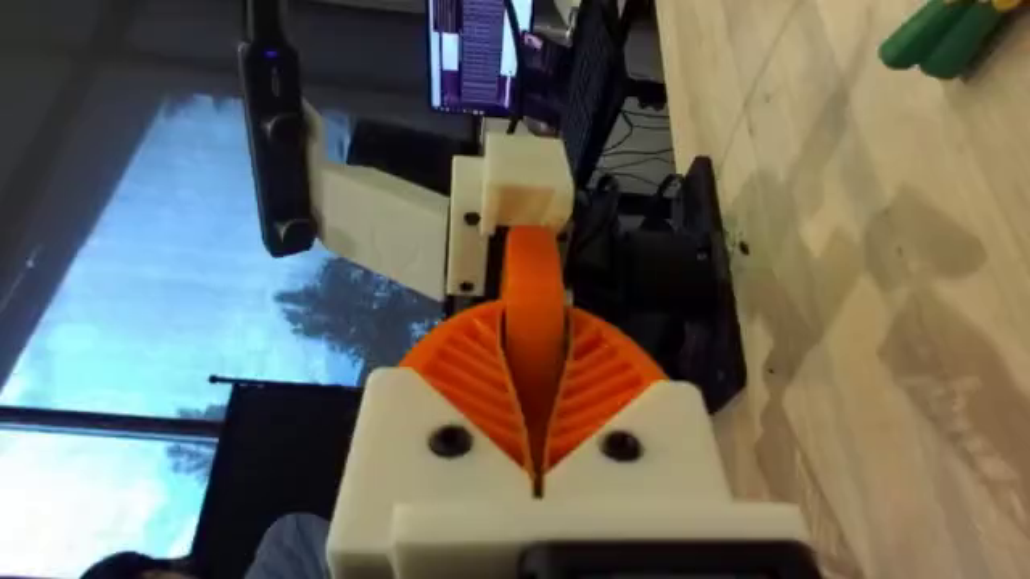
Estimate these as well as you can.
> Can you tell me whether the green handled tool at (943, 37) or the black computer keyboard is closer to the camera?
the green handled tool
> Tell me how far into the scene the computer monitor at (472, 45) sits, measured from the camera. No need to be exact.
184 cm
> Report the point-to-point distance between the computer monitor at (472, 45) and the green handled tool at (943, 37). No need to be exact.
178 cm
